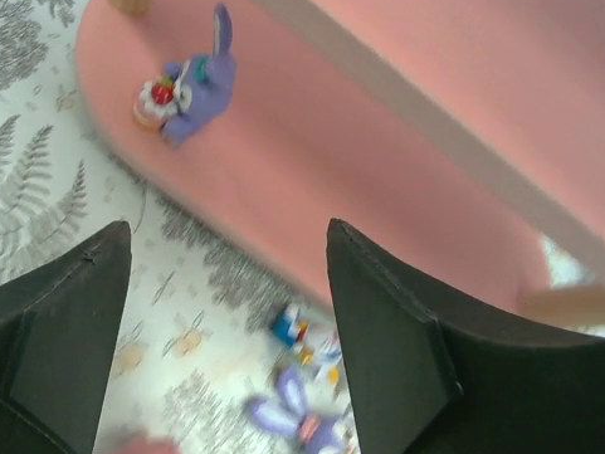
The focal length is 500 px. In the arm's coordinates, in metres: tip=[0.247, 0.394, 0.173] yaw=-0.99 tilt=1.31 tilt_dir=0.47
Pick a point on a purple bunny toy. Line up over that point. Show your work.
Purple bunny toy: pixel (328, 440)
Going straight down, the gripper lands at: (132, 306)
Gap right in the picture ≈ 0.111 m
Gap up in the picture ≈ -0.069 m
Picture right, in the arm's axes = (cos(yaw), sin(yaw)) = (cos(-0.99), sin(-0.99)) = (0.549, -0.836)
Picture up, in the arm's axes = (-sin(yaw), cos(yaw)) = (0.836, 0.549)
Move = gap right * picture right + gap up * picture up = 0.111 * (0.549, -0.836) + (-0.069) * (0.836, 0.549) = (0.003, -0.131) m
Goal = tip + move = (0.247, 0.394) + (0.003, -0.131) = (0.250, 0.263) m
Distance to move = sqrt(0.003^2 + (-0.131)^2) = 0.131 m
Lined up before the move (within 0.02 m)? 0.131 >= 0.02, so no
